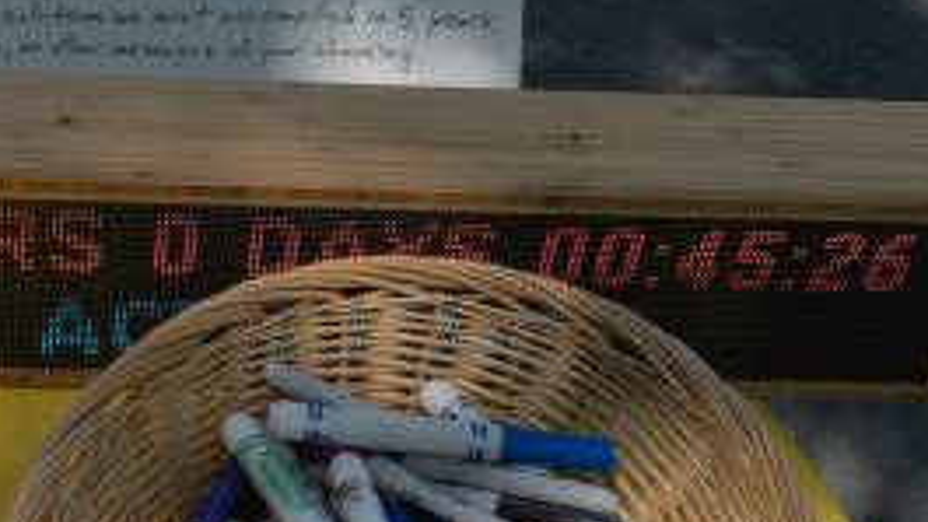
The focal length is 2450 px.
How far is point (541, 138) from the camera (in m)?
1.05
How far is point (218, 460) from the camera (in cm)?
99.5
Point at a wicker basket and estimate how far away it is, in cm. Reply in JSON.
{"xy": [513, 373], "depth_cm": 100.3}
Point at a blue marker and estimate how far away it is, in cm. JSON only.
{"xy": [435, 436], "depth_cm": 96.0}
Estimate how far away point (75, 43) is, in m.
1.16
